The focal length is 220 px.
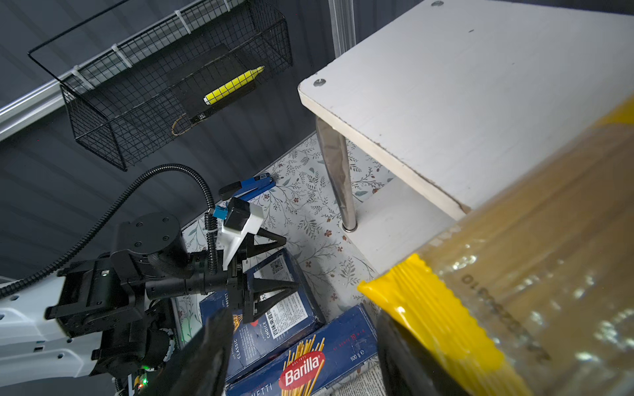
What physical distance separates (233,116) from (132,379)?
1.949ft

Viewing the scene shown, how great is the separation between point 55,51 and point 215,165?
0.352 meters

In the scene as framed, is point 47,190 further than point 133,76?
Yes

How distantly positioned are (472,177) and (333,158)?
178 millimetres

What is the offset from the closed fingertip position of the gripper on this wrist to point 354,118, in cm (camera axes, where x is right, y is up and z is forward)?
(4.0, 10.6, 8.3)

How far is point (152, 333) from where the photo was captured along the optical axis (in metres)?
0.434

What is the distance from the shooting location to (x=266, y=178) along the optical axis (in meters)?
0.615

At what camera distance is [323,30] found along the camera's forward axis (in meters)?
0.599

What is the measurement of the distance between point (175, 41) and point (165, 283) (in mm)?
420

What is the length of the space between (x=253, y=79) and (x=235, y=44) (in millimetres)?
145

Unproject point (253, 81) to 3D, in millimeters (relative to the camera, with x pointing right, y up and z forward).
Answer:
(-97, 196, 417)

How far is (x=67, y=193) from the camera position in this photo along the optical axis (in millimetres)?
495

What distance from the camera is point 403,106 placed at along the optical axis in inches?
6.68

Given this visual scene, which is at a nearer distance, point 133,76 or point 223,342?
point 223,342

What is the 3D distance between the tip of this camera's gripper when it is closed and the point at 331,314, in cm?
36.9

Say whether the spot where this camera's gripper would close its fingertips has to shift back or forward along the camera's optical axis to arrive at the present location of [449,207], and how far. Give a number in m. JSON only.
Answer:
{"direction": "forward", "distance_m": 0.030}

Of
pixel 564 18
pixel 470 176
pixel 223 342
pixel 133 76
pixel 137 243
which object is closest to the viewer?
pixel 223 342

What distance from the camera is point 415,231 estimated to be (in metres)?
0.397

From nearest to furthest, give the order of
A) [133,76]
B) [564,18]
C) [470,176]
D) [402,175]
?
[470,176]
[402,175]
[564,18]
[133,76]

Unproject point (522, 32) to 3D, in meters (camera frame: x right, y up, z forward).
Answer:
(0.175, 0.122, 0.179)

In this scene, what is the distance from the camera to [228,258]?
306 millimetres

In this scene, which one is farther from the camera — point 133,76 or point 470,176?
point 133,76

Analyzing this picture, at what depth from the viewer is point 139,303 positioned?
0.936 ft

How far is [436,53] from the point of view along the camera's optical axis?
19.4 cm

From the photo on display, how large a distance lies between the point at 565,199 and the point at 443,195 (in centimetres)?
4.5

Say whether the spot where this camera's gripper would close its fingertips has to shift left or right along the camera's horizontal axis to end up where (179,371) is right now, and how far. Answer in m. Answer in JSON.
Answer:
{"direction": "left", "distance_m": 0.033}

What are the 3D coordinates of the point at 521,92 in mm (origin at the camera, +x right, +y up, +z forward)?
(144, 62, 147)
